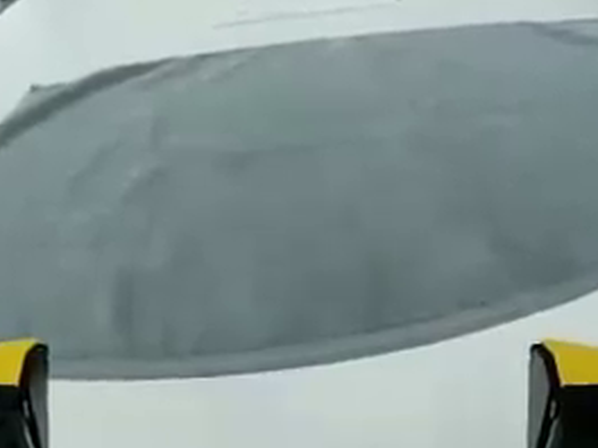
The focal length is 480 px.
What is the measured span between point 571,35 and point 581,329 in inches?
15.53

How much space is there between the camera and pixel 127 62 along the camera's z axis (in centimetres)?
47.1

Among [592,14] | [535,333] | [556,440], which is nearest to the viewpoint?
[556,440]

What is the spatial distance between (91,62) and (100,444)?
438mm

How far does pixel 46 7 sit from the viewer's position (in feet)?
2.397

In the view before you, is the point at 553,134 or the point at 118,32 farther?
the point at 118,32

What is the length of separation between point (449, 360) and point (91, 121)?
337mm

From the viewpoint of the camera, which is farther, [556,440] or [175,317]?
[175,317]

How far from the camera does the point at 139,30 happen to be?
55.1 cm

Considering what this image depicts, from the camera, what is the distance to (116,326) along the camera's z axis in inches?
8.82

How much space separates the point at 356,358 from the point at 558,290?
0.347 ft

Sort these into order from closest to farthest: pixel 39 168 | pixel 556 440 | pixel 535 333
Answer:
pixel 556 440, pixel 535 333, pixel 39 168

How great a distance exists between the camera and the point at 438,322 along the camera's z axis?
213 millimetres

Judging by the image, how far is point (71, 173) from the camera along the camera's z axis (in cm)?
32.4

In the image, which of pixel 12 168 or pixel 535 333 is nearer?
pixel 535 333

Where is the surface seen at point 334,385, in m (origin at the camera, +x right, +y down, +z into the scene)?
(0.014, 0.069, 0.196)

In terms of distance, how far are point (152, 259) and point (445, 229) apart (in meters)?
0.160

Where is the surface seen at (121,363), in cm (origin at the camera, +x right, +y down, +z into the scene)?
(-8.2, 6.8, 20.9)

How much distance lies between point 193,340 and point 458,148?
0.209 metres

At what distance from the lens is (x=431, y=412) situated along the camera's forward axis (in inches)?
7.11

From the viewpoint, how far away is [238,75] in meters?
0.419

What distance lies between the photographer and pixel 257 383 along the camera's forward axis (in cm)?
19.9

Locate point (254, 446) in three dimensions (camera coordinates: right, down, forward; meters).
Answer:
(-0.018, 0.090, 0.177)
